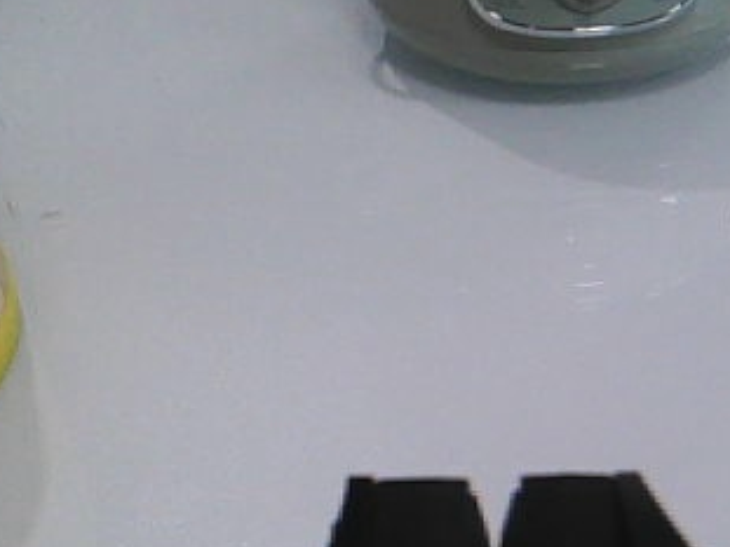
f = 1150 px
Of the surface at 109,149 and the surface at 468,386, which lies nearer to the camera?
the surface at 468,386
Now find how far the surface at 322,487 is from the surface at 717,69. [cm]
36.0 cm
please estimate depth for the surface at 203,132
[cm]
63.0 cm
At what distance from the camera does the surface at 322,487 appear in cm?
42.2 cm
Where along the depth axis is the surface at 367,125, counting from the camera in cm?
62.2 cm
